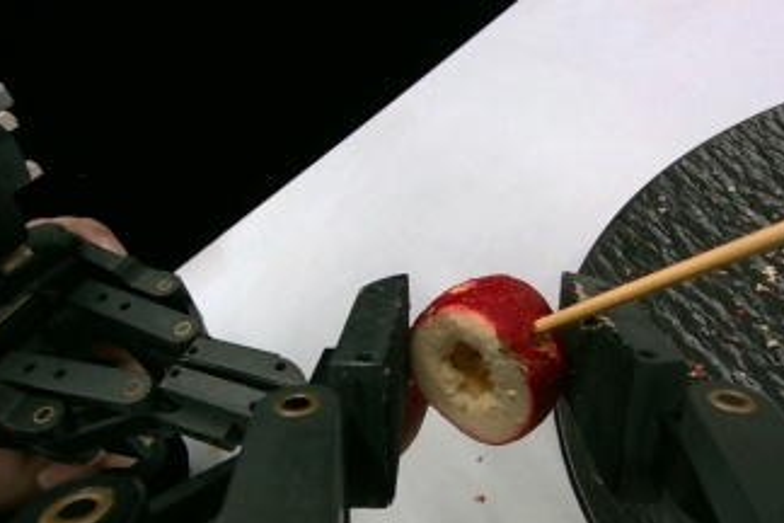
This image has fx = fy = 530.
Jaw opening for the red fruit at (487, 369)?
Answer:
about 1.1in
